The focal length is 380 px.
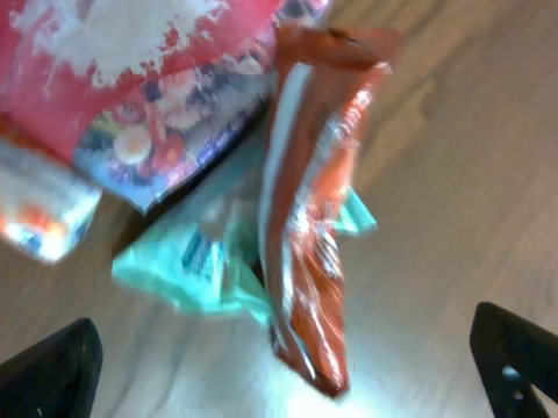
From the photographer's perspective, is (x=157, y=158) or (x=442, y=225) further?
(x=442, y=225)

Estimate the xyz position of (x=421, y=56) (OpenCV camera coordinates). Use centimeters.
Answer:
(8.9, -9.5, 23.4)

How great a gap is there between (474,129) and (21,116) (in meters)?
0.25

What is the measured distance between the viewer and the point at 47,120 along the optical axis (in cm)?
13.2

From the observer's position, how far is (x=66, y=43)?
126 millimetres

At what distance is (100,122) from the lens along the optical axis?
135 mm

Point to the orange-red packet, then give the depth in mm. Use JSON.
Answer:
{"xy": [307, 232], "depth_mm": 153}

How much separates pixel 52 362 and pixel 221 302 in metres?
0.09

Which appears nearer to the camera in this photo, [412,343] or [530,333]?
[530,333]

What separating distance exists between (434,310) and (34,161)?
243 mm

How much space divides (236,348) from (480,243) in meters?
0.18

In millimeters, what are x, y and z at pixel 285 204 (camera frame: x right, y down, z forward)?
(2, -2, 147)

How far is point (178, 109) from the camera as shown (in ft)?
0.47

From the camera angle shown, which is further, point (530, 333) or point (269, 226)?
point (269, 226)

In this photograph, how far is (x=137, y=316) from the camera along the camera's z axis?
19.8 centimetres

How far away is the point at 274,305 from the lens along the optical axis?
0.17m

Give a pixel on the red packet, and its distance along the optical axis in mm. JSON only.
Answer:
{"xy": [128, 70], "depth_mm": 134}

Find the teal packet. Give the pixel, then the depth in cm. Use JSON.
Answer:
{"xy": [198, 261], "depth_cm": 16.4}

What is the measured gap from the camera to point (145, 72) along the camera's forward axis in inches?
5.35

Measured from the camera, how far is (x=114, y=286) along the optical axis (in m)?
0.19
